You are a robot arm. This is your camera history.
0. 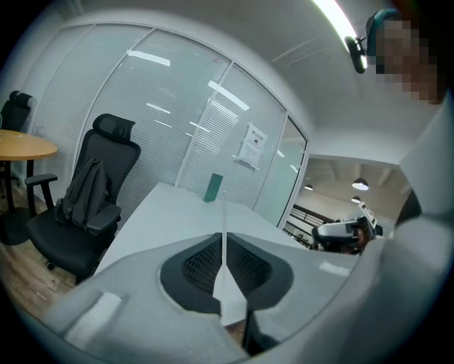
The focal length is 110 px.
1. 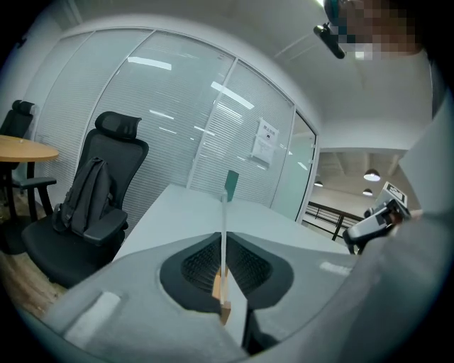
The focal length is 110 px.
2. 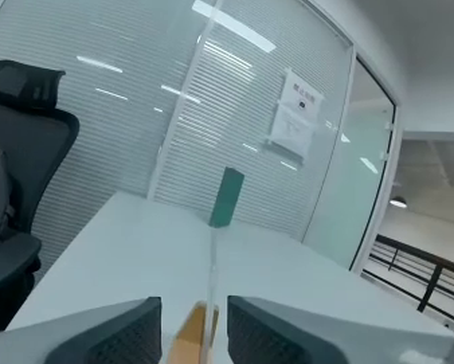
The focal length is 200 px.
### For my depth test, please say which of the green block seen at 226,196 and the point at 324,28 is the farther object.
The point at 324,28.

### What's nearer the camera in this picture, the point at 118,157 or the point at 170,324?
The point at 170,324.

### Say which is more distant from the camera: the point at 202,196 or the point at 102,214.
The point at 202,196.

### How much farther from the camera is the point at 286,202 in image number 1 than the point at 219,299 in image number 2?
1.20 meters.

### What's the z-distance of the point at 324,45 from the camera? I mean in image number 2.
Roughly 1.28 meters.

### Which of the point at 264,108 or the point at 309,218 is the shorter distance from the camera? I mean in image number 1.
The point at 264,108.

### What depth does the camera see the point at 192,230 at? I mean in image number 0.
Roughly 0.42 meters.

